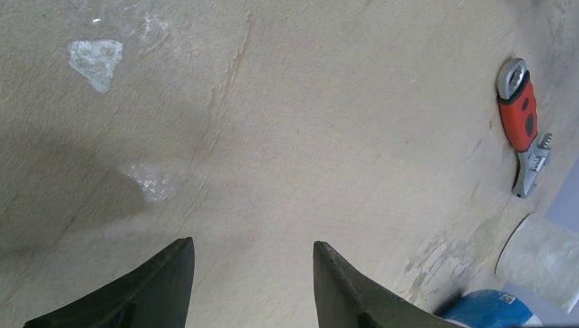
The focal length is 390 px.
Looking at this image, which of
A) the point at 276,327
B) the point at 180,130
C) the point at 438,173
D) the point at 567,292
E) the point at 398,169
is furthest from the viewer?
the point at 567,292

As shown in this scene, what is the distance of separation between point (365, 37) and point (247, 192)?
0.101m

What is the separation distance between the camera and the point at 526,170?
0.460 metres

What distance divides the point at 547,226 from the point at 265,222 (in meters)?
0.538

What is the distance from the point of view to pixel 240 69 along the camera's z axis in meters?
0.162

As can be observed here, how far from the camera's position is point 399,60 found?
23.3 centimetres

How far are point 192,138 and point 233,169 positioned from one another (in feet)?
0.094

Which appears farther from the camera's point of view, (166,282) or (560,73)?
(560,73)

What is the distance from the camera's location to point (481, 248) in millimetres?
507

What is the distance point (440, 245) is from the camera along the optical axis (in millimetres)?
402

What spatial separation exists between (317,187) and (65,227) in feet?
0.440

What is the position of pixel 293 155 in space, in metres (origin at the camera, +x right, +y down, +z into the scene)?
(0.002, -0.004, 0.203)

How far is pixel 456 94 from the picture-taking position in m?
0.296

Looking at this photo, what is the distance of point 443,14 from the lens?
245 millimetres

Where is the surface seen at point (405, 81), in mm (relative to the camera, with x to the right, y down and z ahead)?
(71, -51, 245)

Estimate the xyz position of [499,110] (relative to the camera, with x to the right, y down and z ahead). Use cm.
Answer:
(19.2, -4.9, 36.4)

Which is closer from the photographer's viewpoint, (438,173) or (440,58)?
(440,58)

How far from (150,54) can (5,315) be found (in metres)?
0.109

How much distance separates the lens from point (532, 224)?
22.81 inches

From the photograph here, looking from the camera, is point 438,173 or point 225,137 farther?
point 438,173

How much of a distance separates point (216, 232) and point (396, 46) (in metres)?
0.145

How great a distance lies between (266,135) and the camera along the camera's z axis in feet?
0.608

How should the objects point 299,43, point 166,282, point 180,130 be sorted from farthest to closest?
point 299,43 > point 180,130 > point 166,282
